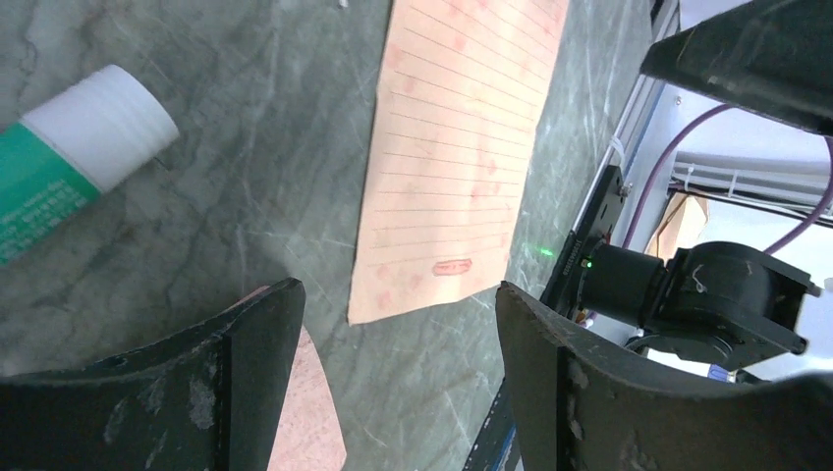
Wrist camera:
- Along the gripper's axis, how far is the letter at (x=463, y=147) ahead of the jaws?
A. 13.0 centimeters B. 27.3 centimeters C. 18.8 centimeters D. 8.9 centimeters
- D. 8.9 centimeters
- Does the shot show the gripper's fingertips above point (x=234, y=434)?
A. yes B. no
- A. yes
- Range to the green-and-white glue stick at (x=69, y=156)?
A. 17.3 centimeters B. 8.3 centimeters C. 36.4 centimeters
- B. 8.3 centimeters
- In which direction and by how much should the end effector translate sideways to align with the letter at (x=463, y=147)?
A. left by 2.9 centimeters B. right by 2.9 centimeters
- B. right by 2.9 centimeters
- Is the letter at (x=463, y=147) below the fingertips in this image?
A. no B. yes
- A. no
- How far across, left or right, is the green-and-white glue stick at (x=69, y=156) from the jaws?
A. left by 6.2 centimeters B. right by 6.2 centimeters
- A. left by 6.2 centimeters
